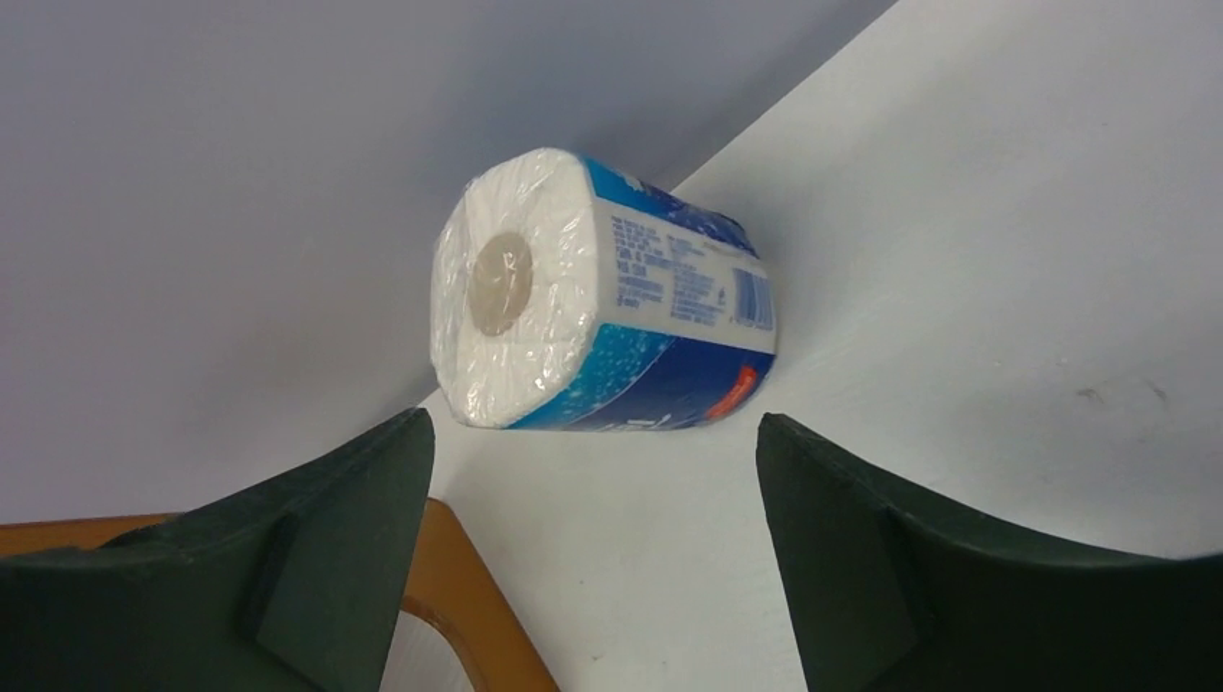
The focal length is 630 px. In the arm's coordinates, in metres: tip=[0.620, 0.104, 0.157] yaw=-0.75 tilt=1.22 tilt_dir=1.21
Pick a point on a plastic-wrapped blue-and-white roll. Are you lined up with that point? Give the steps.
Plastic-wrapped blue-and-white roll: pixel (605, 320)
Spot straight below the gripper: (851, 436)
Error right in the image ≈ -0.031 m
Error up in the image ≈ 0.035 m
Image right, in the arm's axes = (cos(yaw), sin(yaw)) = (cos(-0.75), sin(-0.75)) = (0.732, -0.682)
Image up, in the arm's axes = (-sin(yaw), cos(yaw)) = (0.682, 0.732)
Move = error right × image right + error up × image up = -0.031 × (0.732, -0.682) + 0.035 × (0.682, 0.732) = (0.001, 0.047) m
Target = tip + move = (0.620, 0.104) + (0.001, 0.047) = (0.621, 0.151) m
Length of the move = √(0.001² + 0.047²) = 0.047 m
Lined up (within 0.02 m)? 0.047 ≥ 0.02, so no
